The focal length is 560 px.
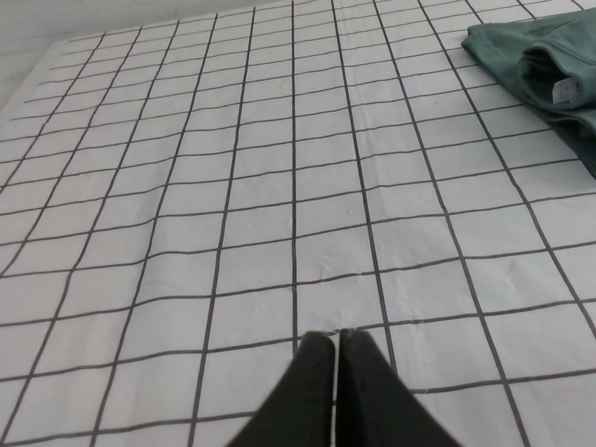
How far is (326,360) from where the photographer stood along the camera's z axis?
0.099m

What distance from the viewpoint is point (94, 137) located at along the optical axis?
0.516 meters

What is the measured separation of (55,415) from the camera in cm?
28.1

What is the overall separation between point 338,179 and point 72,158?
24.1cm

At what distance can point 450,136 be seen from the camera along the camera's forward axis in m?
0.414

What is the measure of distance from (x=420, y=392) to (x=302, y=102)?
312 millimetres

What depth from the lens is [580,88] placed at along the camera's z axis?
360 millimetres

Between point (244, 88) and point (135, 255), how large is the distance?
0.233 m

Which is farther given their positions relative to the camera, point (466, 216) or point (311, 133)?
point (311, 133)

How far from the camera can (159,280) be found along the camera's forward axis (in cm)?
34.6

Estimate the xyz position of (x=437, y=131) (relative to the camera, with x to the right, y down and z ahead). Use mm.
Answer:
(106, -70, 423)

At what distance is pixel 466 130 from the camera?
418 millimetres

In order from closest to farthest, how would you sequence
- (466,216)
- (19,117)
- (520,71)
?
(466,216), (520,71), (19,117)

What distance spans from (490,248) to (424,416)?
25.5 centimetres

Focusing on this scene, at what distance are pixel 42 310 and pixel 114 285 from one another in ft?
0.140

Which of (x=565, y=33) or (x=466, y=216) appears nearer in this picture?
(x=466, y=216)

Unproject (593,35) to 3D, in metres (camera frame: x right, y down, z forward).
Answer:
(0.222, -0.141, 0.414)

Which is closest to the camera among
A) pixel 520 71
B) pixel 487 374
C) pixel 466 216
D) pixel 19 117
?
pixel 487 374

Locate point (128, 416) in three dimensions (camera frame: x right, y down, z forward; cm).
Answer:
(-8.1, 9.3, 27.3)

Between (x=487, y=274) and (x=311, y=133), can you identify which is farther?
(x=311, y=133)

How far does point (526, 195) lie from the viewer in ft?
1.144

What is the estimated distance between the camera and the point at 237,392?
0.273 meters

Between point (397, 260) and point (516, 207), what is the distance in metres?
0.086
